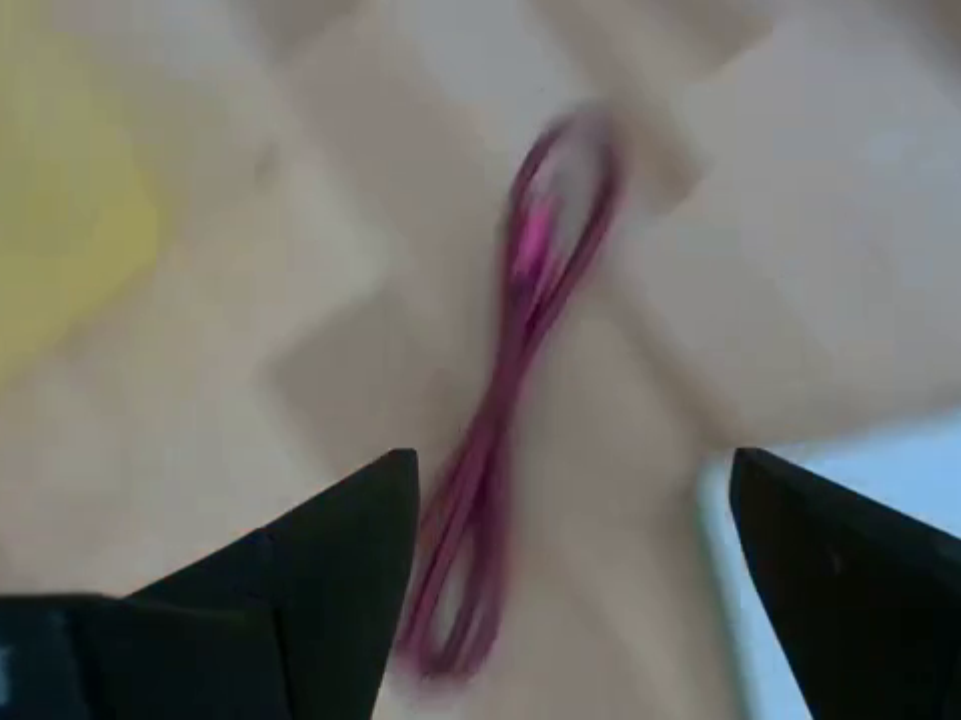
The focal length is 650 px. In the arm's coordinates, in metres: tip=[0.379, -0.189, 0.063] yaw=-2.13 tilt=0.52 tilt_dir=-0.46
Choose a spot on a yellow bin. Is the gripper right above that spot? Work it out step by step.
Yellow bin: at (17, 209)
Going straight down, the gripper lands at: (574, 479)
Offset right in the picture ≈ -0.164 m
Offset up in the picture ≈ 0.080 m
Picture right, in the arm's axes = (cos(yaw), sin(yaw)) = (cos(-2.13), sin(-2.13)) = (-0.531, -0.848)
Picture up, in the arm's axes = (-sin(yaw), cos(yaw)) = (0.848, -0.531)
Move = offset right × picture right + offset up × picture up = -0.164 × (-0.531, -0.848) + 0.080 × (0.848, -0.531) = (0.155, 0.097) m
Goal = tip + move = (0.379, -0.189) + (0.155, 0.097) = (0.534, -0.092) m
Length of the move = √(0.155² + 0.097²) = 0.183 m
Lined up (within 0.02 m)? 0.183 ≥ 0.02, so no
